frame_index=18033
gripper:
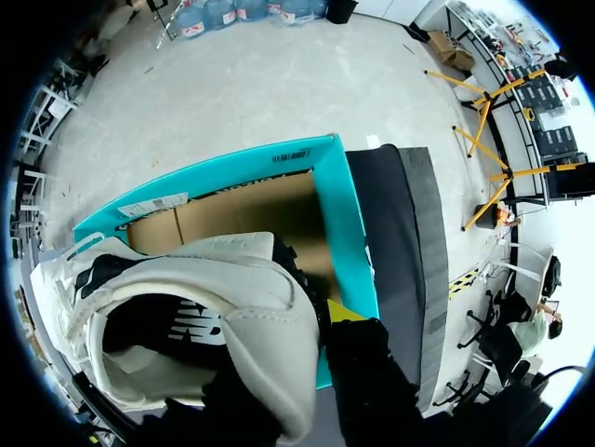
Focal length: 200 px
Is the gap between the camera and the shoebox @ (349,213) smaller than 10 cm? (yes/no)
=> no
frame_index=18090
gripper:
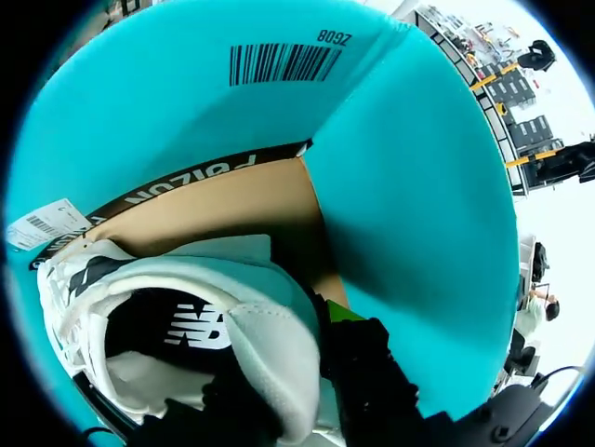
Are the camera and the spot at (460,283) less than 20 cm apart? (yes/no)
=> yes
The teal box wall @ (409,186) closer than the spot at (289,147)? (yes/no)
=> yes
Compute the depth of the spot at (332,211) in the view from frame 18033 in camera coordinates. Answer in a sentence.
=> The camera is 26.1 cm from the spot at (332,211) in the view from frame 18033.
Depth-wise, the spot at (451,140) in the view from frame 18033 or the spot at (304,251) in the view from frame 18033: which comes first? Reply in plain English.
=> Looks like the spot at (304,251) in the view from frame 18033.
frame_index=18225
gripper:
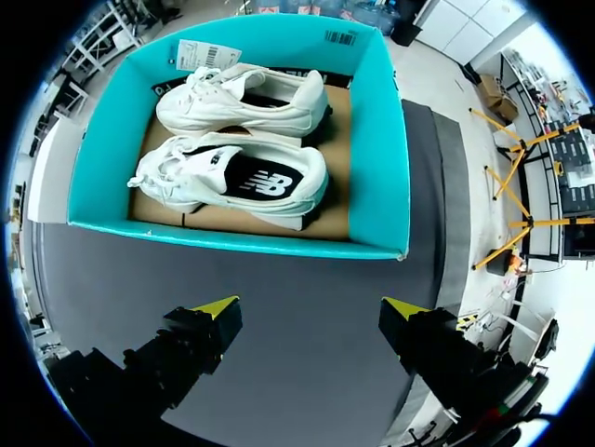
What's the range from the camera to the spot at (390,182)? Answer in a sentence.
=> The spot at (390,182) sits about 15.7 cm away.
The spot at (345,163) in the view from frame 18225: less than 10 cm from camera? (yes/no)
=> no
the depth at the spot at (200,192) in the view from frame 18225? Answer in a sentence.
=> The depth is 16.4 cm.
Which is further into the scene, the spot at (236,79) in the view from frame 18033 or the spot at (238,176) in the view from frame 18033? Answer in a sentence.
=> That would be the spot at (236,79) in the view from frame 18033.
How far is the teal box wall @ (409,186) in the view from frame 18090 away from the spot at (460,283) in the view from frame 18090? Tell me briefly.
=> Looks like 4.9 cm.
